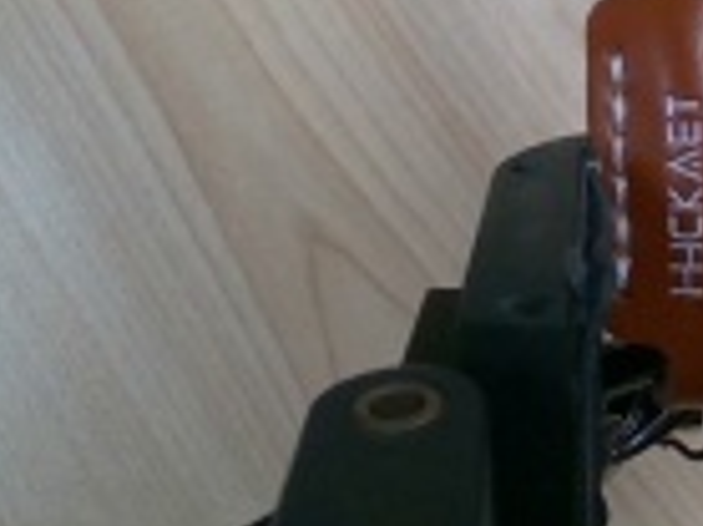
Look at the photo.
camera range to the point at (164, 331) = 20 cm
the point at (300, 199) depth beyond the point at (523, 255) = 11 cm
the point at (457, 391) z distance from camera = 7 cm
